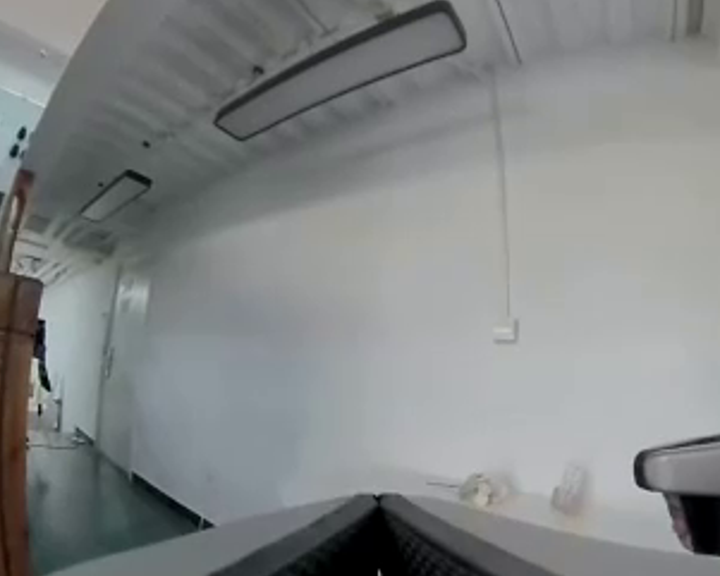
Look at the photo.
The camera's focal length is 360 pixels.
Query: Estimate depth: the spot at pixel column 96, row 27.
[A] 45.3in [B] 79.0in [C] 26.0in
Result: [A]
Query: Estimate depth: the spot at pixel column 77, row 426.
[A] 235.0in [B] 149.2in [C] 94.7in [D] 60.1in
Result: [B]
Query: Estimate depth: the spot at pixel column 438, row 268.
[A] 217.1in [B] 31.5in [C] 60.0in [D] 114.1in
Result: [C]
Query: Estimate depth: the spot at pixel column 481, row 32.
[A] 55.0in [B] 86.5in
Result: [A]
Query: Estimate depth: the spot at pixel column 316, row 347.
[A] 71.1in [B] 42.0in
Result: [A]
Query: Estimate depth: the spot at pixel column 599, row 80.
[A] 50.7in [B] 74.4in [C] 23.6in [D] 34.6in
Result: [A]
